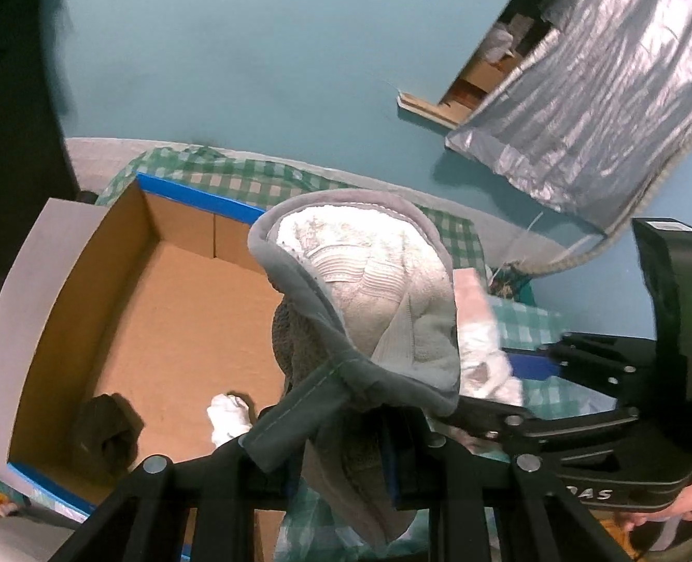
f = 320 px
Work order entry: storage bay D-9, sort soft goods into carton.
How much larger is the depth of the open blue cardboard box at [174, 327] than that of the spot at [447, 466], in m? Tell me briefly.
Roughly 0.248 meters farther from the camera.
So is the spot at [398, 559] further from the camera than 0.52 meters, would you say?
Nope
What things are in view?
A gripper holding a grey and white fabric item, an open cardboard box with small dark and white items inside, a checked cloth, a silvery sheet and a blue wall.
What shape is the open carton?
Rectangular, with an open top
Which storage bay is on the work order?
The work order lists storage bay D-9.
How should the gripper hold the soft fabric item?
Pinch it firmly and lift slowly
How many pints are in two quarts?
Four pints
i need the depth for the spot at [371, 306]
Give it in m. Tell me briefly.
Roughly 0.113 meters.
